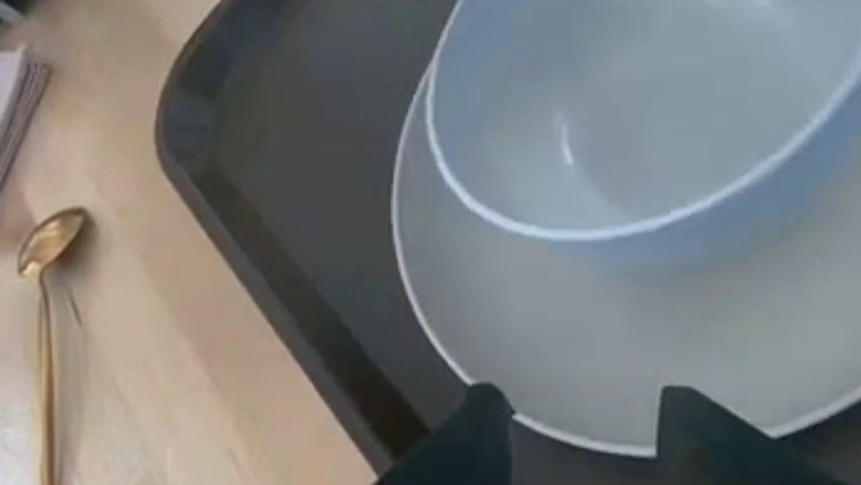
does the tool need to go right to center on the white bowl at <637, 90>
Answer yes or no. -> Yes.
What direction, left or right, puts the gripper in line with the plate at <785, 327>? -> right
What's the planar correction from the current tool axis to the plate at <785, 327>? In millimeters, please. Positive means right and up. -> [80, -47]
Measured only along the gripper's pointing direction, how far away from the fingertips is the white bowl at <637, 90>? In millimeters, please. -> 211
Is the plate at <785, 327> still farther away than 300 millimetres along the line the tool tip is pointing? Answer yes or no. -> No.
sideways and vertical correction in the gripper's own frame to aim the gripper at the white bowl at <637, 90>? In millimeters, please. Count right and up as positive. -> [38, 21]
